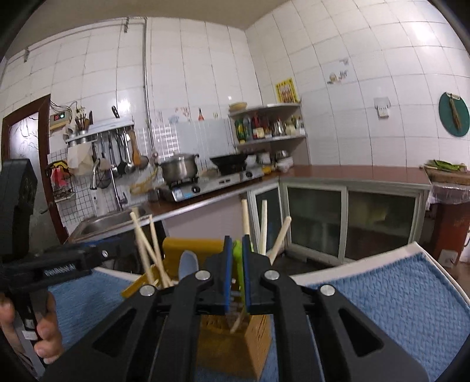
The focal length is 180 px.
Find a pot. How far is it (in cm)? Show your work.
Location: (179, 167)
Edge pixels: (161, 171), (195, 162)
Span in the image = √((195 - 161)² + (171 - 162)²) = 35 px
True span ≈ 23.5 cm
Depth = focal length × true span / span in the image = 180 × 23.5 / 35 = 120.9 cm
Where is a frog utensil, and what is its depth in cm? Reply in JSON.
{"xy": [237, 249], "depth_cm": 11.8}
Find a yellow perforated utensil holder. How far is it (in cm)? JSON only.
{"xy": [191, 245], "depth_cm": 19.6}
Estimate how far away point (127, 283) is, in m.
0.359
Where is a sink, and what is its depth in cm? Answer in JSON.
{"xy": [109, 220], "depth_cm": 93.2}
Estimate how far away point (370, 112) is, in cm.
106.4
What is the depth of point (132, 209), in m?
1.115
